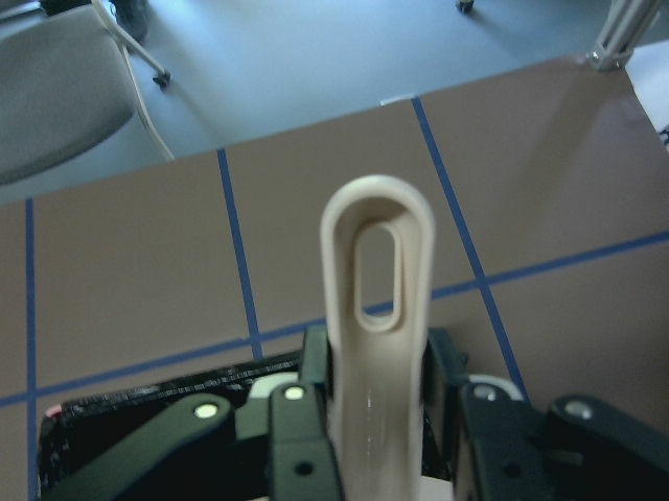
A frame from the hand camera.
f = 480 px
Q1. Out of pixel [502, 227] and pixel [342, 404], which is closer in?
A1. pixel [342, 404]

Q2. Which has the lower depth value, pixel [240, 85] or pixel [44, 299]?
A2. pixel [44, 299]

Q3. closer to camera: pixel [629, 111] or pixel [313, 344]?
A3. pixel [313, 344]

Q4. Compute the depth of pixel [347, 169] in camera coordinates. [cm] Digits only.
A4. 56.8

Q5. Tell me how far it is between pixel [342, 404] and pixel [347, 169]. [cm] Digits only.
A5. 43.8

